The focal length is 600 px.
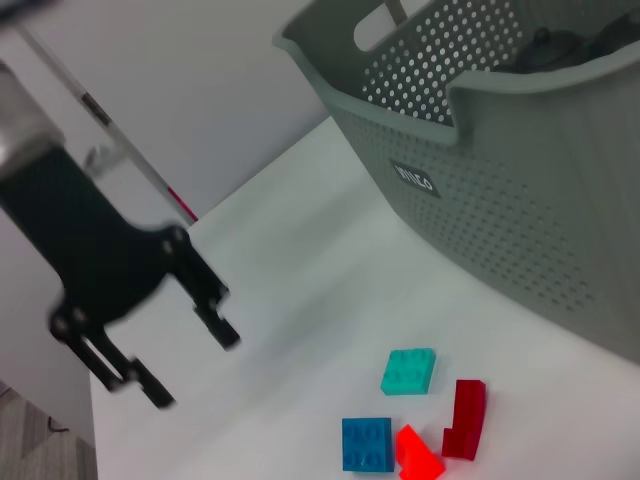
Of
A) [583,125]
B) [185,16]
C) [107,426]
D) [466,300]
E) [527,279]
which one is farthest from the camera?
[185,16]

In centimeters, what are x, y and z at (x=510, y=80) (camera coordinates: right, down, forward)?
(6.7, -5.9, 22.0)

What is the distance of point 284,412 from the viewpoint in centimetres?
45.4

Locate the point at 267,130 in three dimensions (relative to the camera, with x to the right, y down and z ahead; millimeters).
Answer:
(-79, -154, 825)

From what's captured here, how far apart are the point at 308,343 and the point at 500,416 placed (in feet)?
0.610

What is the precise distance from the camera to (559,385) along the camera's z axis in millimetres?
345

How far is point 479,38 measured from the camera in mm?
562

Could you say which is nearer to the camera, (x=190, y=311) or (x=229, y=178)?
(x=190, y=311)

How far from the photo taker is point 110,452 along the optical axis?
1.781 feet

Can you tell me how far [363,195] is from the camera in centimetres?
62.0

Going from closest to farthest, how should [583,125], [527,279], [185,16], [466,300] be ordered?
[583,125]
[527,279]
[466,300]
[185,16]

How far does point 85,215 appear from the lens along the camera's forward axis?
36.6 centimetres

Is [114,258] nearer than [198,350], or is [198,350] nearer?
[114,258]

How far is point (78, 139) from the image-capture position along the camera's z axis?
2.459 ft

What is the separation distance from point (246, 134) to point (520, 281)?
21.21 inches

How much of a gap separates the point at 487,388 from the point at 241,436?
0.638 ft

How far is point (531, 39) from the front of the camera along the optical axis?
0.566 meters

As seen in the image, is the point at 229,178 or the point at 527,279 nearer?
the point at 527,279

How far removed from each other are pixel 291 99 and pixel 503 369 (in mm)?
546

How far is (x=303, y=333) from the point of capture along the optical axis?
1.675 feet

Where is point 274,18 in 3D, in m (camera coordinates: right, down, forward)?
(-0.065, -0.285, 0.770)

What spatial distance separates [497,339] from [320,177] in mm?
364

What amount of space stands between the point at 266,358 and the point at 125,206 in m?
0.390
